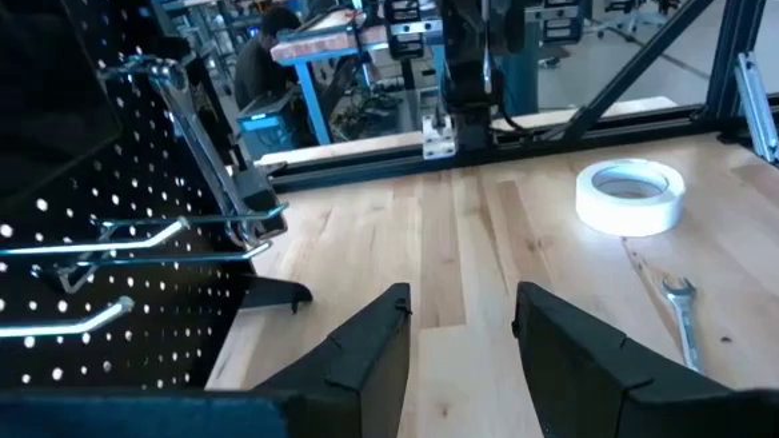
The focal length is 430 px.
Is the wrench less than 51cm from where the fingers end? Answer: yes
